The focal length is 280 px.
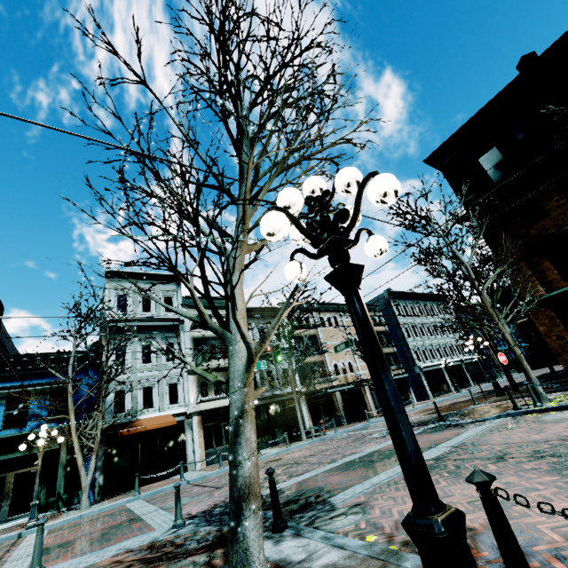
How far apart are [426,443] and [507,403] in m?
6.74

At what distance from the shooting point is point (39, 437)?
588 inches

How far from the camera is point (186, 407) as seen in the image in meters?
19.3

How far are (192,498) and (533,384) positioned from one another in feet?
41.6

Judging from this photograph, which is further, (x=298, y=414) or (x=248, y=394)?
(x=298, y=414)

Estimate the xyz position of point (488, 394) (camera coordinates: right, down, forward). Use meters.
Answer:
(15.48, 8.36, 21.48)

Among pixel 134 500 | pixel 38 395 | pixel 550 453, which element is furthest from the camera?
pixel 38 395

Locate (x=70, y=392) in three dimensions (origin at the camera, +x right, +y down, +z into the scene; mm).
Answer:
(-9946, 5066, 13234)

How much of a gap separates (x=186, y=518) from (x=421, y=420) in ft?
43.8

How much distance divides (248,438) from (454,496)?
12.9 feet

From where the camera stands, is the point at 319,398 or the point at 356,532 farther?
the point at 319,398

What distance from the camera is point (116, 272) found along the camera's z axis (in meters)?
21.1

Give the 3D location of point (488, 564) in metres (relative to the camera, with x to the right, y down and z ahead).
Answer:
(2.03, 2.79, 2.82)

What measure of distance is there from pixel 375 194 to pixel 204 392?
790 inches

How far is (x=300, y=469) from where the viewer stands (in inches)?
407

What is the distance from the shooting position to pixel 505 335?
1120cm

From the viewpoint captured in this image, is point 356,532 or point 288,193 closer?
point 288,193

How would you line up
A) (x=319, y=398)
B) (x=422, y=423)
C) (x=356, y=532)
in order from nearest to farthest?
(x=356, y=532)
(x=422, y=423)
(x=319, y=398)

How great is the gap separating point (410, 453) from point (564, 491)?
4.09m

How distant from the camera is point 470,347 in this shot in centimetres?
1733

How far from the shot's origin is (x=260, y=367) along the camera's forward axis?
16.4 metres

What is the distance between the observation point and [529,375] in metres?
10.8

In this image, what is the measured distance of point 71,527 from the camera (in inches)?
393
